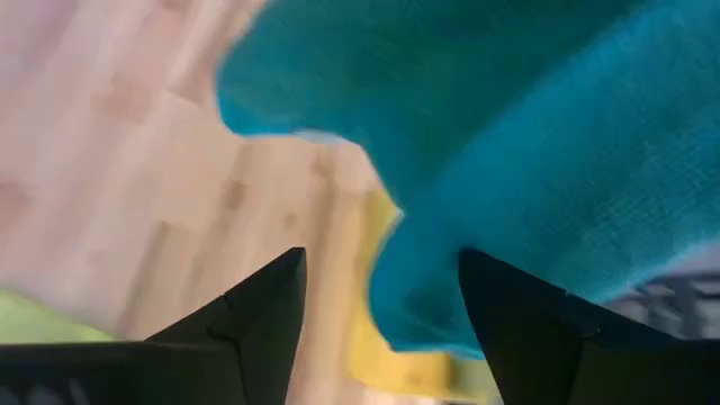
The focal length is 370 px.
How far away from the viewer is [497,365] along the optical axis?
0.086m

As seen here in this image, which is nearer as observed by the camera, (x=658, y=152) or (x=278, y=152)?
(x=658, y=152)

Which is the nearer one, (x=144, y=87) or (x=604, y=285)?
(x=604, y=285)

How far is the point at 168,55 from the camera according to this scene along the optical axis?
377 mm

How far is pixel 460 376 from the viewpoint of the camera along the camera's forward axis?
1.589 feet

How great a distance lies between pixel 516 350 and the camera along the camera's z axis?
78mm

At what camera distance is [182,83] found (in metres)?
0.379

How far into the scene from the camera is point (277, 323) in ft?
0.254

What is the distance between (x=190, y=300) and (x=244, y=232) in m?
0.083

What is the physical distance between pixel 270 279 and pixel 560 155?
0.260 ft

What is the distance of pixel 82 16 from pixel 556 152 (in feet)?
1.392

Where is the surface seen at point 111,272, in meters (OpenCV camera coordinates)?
(-0.206, 0.060, 0.304)

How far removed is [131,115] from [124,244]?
122mm

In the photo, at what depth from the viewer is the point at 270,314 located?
0.239 ft

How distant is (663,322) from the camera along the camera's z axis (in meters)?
2.432

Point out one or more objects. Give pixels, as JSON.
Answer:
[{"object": "hanging towel", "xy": [506, 147]}]

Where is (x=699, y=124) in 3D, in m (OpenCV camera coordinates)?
(0.078, -0.017, 0.083)

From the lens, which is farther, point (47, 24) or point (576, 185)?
point (47, 24)
